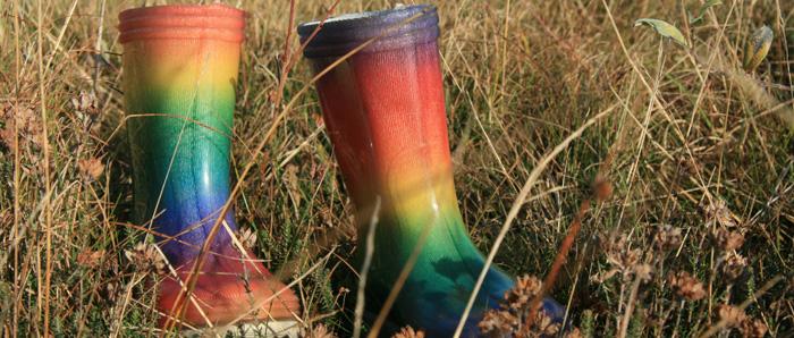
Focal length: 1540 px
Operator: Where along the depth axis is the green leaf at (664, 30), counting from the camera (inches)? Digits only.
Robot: 45.6
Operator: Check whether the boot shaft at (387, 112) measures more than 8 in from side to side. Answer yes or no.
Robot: no
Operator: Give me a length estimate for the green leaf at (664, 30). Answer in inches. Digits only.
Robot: 1.7
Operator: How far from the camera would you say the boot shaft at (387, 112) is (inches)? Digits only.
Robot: 44.4
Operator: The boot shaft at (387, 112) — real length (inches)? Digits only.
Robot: 6.5
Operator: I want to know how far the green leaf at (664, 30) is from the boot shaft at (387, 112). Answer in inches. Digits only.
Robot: 8.6
